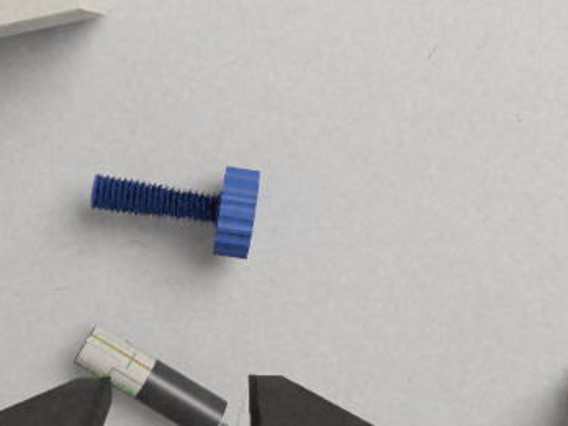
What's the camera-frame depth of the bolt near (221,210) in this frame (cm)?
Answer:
35.2
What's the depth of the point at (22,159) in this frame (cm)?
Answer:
38.2
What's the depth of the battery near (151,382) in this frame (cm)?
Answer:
38.3
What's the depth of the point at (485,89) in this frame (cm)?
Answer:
38.7
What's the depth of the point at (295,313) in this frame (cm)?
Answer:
40.2
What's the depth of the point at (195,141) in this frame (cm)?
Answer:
38.4
